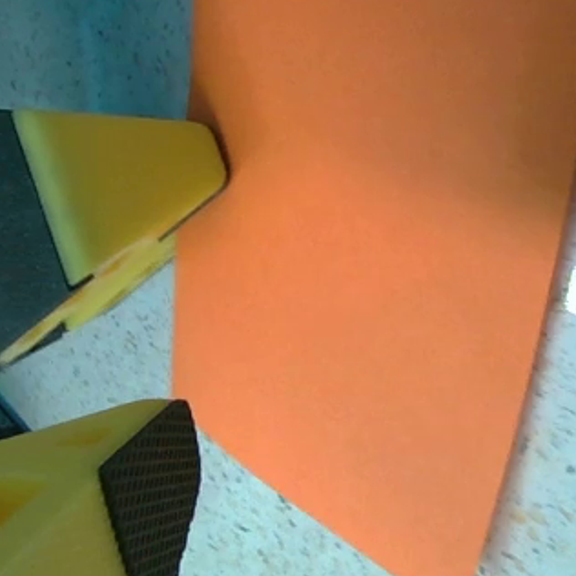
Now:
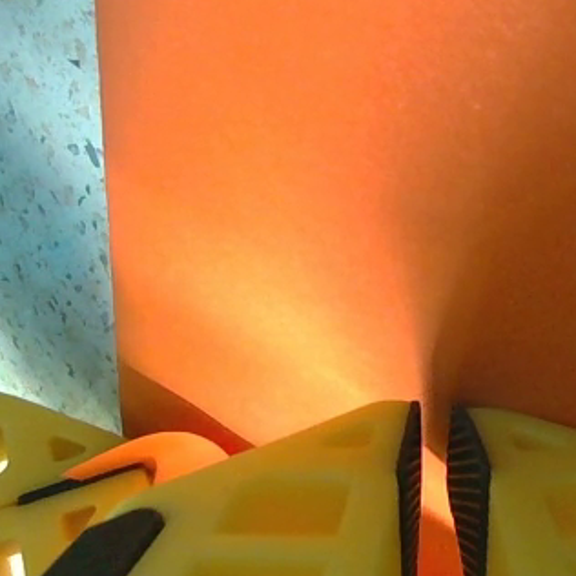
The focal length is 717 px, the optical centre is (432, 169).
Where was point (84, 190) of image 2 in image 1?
out of view
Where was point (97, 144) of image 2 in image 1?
out of view
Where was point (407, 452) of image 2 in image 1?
on the gripper
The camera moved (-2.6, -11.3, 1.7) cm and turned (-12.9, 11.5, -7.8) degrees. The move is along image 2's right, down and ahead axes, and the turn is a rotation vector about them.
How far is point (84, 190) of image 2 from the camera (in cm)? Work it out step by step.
Match in image 1: out of view, so can't triangulate
Depth by eye ≈ 13.0 cm
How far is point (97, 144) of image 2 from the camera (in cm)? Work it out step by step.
Match in image 1: out of view, so can't triangulate
Depth by eye ≈ 12.3 cm
